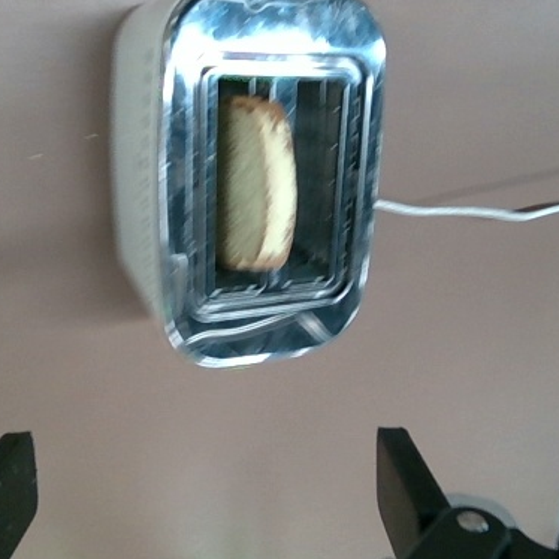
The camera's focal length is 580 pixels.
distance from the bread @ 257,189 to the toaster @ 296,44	91 mm.
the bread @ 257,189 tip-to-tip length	104 mm.
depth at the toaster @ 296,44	346 mm.
